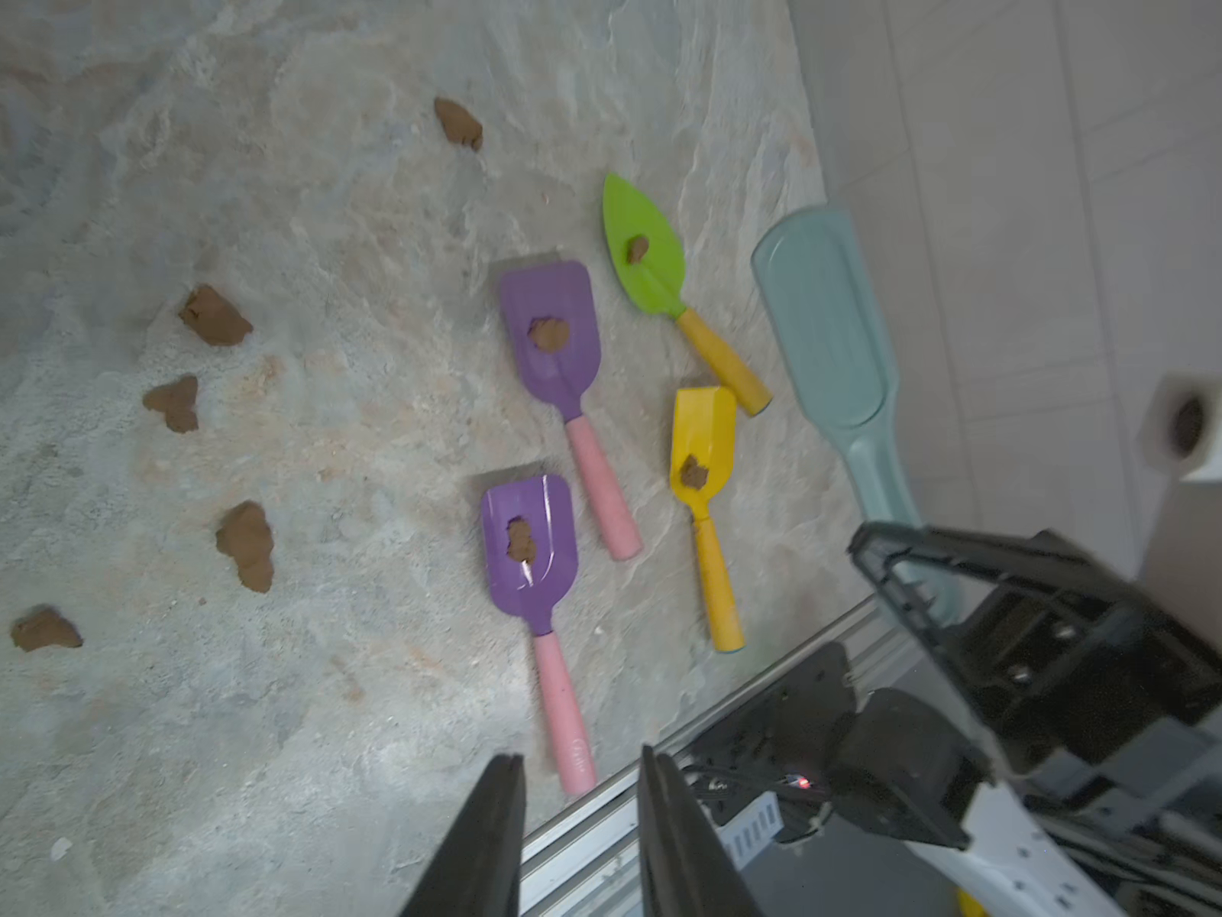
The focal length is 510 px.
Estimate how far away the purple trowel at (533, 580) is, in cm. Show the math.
Physical span ≈ 18.0 cm
Opposite edges: (522, 481), (555, 759)
Span in the image = √((555 − 522)² + (759 − 481)²) = 280 px
Depth = focal length × physical span / span in the image = 510 × 18.0 / 280 = 32.8 cm
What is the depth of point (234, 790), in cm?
27.4
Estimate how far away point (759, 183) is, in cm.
48.9
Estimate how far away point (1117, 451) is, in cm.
46.6
